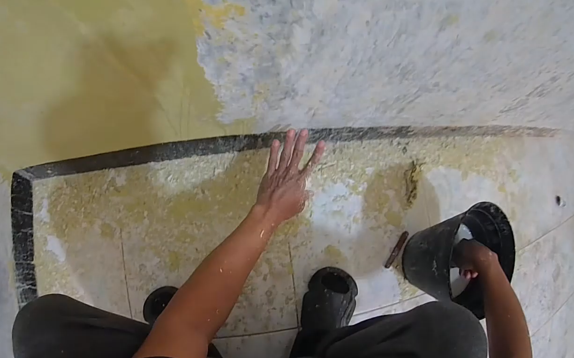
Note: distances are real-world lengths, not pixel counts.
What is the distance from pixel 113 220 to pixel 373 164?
2.182 ft

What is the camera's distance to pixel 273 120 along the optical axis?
1.759ft

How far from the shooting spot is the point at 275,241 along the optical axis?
25.38 inches

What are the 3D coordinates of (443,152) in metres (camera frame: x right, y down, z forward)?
(0.471, -0.079, 0.763)

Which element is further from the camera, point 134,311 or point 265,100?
point 134,311

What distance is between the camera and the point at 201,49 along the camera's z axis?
29.7cm

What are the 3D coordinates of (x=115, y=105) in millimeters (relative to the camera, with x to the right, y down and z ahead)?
(-256, -116, 370)

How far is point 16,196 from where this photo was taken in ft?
1.61

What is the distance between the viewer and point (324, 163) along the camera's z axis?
2.264 feet

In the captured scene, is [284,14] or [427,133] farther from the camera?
[427,133]

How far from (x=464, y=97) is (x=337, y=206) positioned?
0.39m

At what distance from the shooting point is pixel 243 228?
44.4 cm

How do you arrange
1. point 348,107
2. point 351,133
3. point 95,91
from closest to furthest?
1. point 95,91
2. point 348,107
3. point 351,133

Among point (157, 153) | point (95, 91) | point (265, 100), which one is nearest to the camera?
point (95, 91)

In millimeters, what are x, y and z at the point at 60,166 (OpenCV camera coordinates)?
(-549, -34, 546)

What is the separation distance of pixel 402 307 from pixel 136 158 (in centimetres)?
75.0

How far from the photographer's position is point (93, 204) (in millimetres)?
593

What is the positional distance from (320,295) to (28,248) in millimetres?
754

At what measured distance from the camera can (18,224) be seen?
1.588ft

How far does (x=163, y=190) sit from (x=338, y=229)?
0.42m

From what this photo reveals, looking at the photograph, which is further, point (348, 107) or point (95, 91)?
point (348, 107)

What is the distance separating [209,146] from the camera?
0.61m

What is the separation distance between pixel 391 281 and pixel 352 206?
22.0cm
